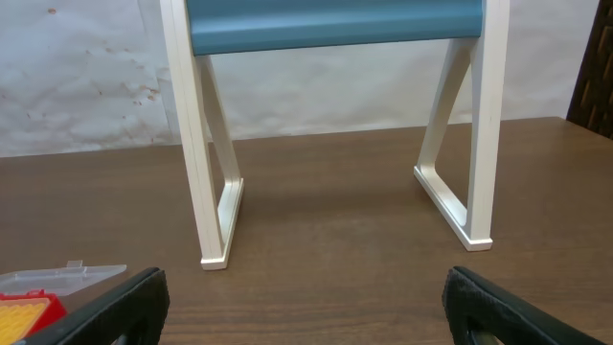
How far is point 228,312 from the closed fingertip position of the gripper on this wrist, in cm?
22.4

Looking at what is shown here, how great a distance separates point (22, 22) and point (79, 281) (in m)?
0.48

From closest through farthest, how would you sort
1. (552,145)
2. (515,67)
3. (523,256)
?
(523,256) < (552,145) < (515,67)

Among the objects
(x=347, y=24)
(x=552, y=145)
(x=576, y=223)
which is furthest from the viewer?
(x=552, y=145)

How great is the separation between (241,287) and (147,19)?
1.566ft

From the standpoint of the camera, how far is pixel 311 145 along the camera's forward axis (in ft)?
1.93

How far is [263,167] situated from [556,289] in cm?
40.1

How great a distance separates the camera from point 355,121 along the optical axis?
62.8 centimetres

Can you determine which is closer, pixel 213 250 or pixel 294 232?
pixel 213 250

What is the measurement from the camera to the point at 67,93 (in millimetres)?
573

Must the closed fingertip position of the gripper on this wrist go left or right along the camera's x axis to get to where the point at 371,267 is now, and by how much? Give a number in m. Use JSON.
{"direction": "right", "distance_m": 0.069}

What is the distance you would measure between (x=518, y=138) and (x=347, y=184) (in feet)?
1.14

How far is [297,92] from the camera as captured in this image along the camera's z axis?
1.958 ft

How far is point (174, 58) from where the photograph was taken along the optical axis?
0.27 m

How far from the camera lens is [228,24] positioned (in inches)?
10.77

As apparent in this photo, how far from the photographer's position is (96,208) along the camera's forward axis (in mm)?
448

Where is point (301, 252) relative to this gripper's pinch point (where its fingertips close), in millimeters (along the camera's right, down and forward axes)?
(-4, 56, 251)

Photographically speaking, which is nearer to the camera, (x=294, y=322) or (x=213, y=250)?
(x=294, y=322)

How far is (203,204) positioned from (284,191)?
16.3 cm

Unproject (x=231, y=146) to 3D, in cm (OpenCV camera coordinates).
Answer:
(-9.7, -3.8, 41.7)

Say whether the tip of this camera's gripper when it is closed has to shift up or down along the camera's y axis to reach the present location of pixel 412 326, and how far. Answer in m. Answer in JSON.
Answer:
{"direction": "down", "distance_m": 0.099}

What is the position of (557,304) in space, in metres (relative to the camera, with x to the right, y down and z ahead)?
(0.223, 0.114, 0.274)

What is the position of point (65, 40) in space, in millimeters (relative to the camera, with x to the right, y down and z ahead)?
(-410, -230, 535)

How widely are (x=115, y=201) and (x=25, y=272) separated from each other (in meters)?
0.14

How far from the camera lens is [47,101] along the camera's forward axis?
0.58 meters

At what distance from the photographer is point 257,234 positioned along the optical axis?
38.2 cm

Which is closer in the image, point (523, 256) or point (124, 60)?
point (523, 256)
